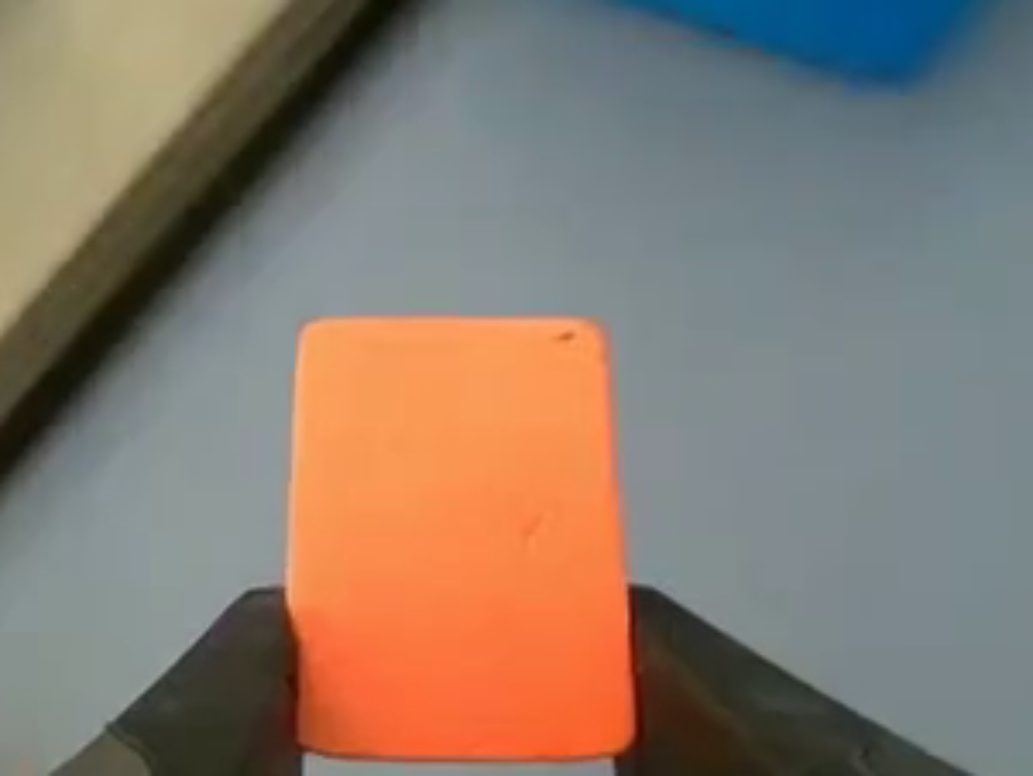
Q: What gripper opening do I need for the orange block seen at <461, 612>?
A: 3.0 centimetres
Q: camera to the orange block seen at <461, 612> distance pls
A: 9.9 centimetres
